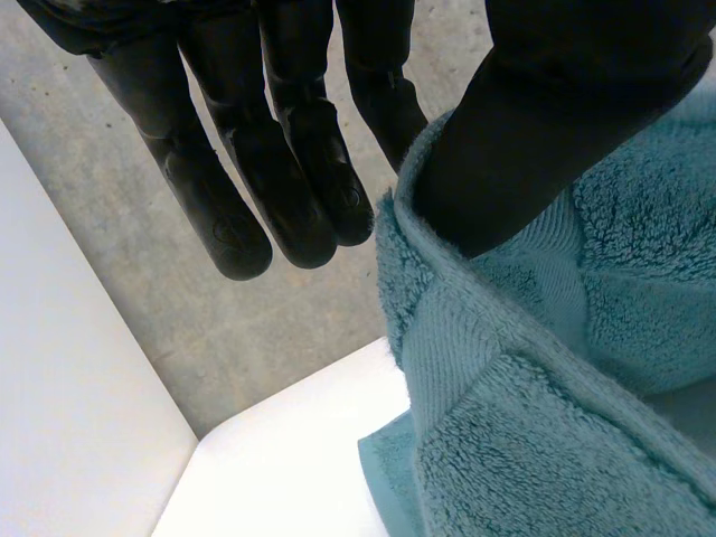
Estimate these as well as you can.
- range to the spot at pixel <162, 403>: 63.1 cm
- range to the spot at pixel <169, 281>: 66.2 cm
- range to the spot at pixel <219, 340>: 68.1 cm
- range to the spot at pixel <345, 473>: 39.7 cm
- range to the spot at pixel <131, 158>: 63.6 cm
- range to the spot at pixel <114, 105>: 62.6 cm
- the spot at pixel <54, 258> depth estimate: 56.3 cm
